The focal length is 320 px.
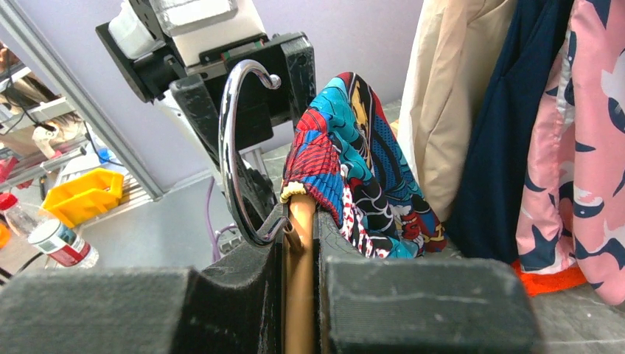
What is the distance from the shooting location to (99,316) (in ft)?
0.100

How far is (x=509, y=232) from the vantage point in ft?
1.521

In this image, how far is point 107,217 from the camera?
844 millimetres

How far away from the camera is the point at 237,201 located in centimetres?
9.7

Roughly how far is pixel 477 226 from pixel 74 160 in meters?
1.279

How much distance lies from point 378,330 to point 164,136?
862 millimetres

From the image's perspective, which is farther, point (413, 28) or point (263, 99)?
point (413, 28)

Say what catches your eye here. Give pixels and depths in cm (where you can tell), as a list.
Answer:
- bar (346,147): 18.5 cm
- orange-tan hanger (301,296)

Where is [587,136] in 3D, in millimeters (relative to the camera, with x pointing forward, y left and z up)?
(325, -278, 41)

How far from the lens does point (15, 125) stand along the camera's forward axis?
0.785 metres

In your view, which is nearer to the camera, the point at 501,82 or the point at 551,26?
the point at 551,26

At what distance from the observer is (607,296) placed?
409 millimetres

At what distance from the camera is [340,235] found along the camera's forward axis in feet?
0.340

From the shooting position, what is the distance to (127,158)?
76.9 cm

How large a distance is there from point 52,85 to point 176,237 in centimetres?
42.0

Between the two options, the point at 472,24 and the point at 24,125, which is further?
the point at 24,125

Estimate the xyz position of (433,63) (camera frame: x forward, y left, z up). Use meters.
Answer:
(0.403, -0.146, 0.142)

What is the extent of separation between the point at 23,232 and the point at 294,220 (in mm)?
759
